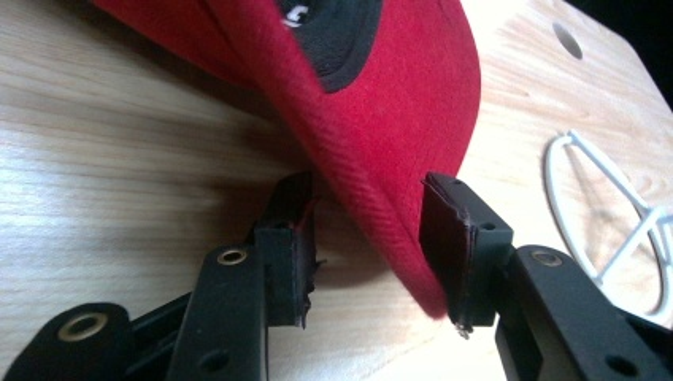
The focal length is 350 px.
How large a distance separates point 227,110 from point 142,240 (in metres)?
0.056

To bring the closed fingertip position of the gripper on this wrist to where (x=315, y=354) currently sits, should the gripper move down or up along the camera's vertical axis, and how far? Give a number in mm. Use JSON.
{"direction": "down", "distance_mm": 44}

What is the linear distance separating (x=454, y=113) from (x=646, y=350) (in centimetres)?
15.7

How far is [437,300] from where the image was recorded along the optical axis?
0.289 ft

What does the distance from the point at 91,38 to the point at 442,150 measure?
150mm

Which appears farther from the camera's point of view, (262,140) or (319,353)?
(262,140)

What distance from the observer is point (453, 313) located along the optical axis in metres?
0.085

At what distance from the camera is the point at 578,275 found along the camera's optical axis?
2.56 inches

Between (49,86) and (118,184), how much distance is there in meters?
0.036

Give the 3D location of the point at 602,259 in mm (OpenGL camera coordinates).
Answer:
(171, -44, -220)

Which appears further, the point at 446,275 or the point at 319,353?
the point at 319,353

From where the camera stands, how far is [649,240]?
0.884 feet

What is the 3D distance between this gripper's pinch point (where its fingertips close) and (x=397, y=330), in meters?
0.047

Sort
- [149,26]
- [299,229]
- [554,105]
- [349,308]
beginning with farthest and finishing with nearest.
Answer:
[554,105] → [349,308] → [149,26] → [299,229]

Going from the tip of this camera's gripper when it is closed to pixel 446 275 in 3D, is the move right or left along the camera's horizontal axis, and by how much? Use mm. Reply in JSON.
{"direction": "right", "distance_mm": 18}

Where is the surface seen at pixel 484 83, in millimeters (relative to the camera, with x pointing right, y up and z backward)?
(101, 73, -234)

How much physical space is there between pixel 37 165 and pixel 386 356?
121 mm

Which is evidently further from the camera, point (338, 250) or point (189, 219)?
point (338, 250)

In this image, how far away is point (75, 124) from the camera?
101 mm

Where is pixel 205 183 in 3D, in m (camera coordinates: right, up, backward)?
(-0.043, 0.002, -0.114)

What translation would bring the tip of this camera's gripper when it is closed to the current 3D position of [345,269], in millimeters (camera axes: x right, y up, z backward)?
(-6, -21, -12)

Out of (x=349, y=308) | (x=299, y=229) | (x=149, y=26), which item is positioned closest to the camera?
(x=299, y=229)

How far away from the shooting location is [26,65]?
101 mm

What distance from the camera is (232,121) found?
0.127 m

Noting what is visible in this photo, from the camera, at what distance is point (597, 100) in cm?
34.2

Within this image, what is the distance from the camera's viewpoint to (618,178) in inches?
9.79

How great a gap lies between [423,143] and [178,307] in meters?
0.130
